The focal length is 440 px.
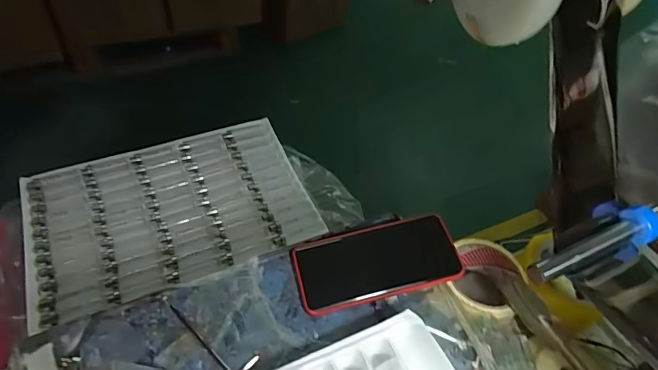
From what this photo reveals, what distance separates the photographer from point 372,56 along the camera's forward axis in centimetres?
108.1

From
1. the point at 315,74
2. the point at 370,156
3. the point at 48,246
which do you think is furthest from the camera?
the point at 370,156

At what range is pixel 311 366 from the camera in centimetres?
36.3

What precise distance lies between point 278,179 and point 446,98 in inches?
23.15

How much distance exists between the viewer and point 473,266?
1.715 ft

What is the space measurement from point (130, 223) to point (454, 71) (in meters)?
0.837

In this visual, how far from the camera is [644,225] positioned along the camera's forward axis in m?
0.298

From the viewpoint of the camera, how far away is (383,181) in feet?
4.465

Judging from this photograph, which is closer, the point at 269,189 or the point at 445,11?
the point at 269,189

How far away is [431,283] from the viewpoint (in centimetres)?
42.9

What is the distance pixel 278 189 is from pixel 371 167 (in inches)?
22.05

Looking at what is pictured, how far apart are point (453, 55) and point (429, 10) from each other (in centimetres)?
15.7

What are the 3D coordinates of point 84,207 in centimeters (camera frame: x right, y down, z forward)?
(-42.8, 3.9, 76.5)

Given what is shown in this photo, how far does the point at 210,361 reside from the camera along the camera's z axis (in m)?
0.388

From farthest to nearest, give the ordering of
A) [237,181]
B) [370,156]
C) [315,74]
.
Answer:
[370,156], [315,74], [237,181]

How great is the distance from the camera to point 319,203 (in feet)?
2.883

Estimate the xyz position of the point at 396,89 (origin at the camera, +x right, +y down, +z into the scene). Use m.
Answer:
(0.180, -0.254, 1.168)

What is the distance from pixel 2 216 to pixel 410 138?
1001mm

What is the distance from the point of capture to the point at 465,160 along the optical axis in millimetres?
1313

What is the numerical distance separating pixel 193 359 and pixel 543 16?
37.2 centimetres

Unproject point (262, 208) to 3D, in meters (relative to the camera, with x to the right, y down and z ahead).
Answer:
(-0.122, 0.044, 0.798)

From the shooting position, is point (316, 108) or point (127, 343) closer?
point (127, 343)

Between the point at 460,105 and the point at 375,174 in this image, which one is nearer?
the point at 460,105
